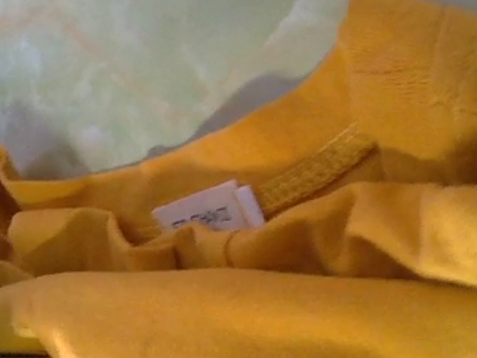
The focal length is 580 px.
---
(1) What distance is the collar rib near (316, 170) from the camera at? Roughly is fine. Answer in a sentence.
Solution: The depth of the collar rib near (316, 170) is 120 millimeters.
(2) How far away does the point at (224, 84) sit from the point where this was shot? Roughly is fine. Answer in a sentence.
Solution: From where the picture was taken, the point at (224, 84) is about 142 millimeters away.
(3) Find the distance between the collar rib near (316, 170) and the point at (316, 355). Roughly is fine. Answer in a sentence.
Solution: The point at (316, 355) lies at a distance from the collar rib near (316, 170) of about 37 millimeters.
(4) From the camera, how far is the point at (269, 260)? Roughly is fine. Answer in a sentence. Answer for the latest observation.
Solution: From the lens, the point at (269, 260) is about 126 millimeters away.
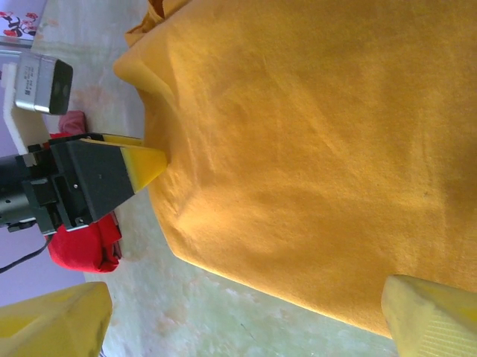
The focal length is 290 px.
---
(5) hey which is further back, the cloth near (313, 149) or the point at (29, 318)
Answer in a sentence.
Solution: Of the cloth near (313, 149) and the point at (29, 318), the one farther from the camera is the cloth near (313, 149).
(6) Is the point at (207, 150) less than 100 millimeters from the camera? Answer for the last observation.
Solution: No.
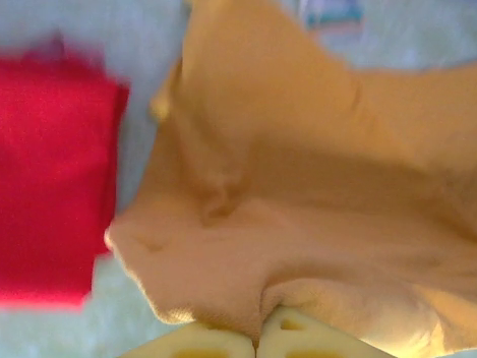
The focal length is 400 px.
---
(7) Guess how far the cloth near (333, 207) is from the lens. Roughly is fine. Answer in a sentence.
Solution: In camera coordinates, the cloth near (333, 207) has a depth of 411 millimeters.
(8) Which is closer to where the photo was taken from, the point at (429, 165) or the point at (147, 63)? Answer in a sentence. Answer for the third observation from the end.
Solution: Between the point at (429, 165) and the point at (147, 63), the one closer to the camera is the point at (429, 165).
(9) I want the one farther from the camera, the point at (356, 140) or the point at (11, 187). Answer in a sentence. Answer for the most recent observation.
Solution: Ranking the point at (356, 140) and the point at (11, 187) by depth, the farther comes out as the point at (356, 140).
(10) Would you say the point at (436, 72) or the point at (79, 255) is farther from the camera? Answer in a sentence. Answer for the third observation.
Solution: From the camera's viewpoint, the farther of the point at (436, 72) and the point at (79, 255) is the point at (436, 72).
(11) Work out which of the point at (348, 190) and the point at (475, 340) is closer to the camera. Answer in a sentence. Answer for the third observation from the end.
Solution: Of the point at (348, 190) and the point at (475, 340), the one in front from the camera's view is the point at (475, 340).
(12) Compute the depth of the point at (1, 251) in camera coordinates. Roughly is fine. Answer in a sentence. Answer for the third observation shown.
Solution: Measured from the camera, the point at (1, 251) is 325 millimeters away.
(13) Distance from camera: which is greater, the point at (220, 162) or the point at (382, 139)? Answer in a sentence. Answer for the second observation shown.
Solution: Given the point at (220, 162) and the point at (382, 139), the farther one from the lens is the point at (220, 162).
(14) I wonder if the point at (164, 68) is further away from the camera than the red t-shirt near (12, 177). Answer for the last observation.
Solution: Yes.
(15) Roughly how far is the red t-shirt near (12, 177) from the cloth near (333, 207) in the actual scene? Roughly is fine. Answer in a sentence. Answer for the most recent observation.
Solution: The cloth near (333, 207) lies at a distance from the red t-shirt near (12, 177) of about 297 millimeters.
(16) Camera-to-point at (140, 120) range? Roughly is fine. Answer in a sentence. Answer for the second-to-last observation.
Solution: As far as I can tell, the point at (140, 120) is 324 millimeters from the camera.
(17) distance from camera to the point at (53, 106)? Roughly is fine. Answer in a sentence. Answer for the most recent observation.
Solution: The distance from the camera to the point at (53, 106) comes out to 344 millimeters.
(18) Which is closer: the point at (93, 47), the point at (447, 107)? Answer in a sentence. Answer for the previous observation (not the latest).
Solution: Of the point at (447, 107) and the point at (93, 47), the one nearer the lens is the point at (447, 107).
